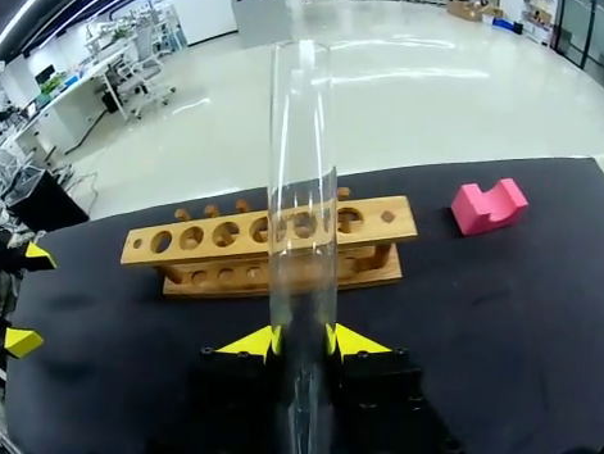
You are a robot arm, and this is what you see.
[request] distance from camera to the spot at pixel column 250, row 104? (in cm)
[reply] ~205.0cm
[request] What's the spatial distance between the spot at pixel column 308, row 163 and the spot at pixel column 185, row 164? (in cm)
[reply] ~183.5cm
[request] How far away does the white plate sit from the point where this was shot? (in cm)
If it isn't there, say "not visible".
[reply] not visible
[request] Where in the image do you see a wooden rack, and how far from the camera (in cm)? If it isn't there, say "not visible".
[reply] column 207, row 269, 26.0cm
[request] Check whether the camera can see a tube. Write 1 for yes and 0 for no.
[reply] 1
